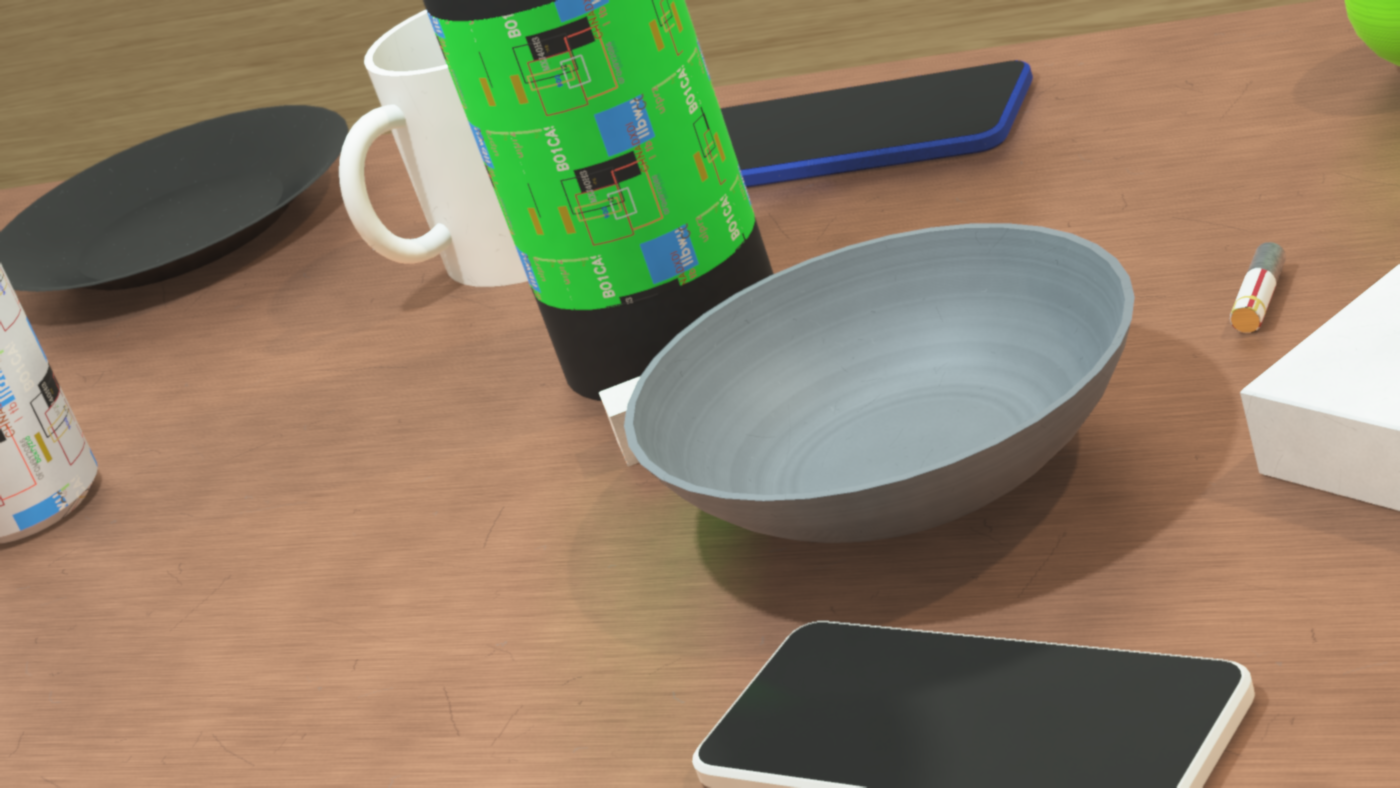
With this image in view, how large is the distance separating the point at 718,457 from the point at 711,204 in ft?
0.37

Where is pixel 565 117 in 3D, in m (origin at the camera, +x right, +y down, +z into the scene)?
(-0.047, -0.096, 0.879)

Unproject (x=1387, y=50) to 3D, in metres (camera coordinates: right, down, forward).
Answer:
(0.258, -0.129, 0.955)

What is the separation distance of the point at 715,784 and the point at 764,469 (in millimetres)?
162

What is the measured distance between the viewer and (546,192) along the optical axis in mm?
897

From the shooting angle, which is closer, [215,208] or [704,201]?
[704,201]

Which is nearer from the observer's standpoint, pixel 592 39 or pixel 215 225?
pixel 592 39

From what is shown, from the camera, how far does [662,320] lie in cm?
91.6

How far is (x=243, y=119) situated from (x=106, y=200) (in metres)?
0.08

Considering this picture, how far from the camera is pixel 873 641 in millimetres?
736

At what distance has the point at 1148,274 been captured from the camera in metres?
0.90

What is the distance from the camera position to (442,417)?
0.97m

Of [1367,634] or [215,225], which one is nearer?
[1367,634]

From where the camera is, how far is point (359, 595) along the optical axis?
0.87 m

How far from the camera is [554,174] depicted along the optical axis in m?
0.89

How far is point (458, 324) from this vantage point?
1043 millimetres

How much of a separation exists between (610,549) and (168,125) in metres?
3.62
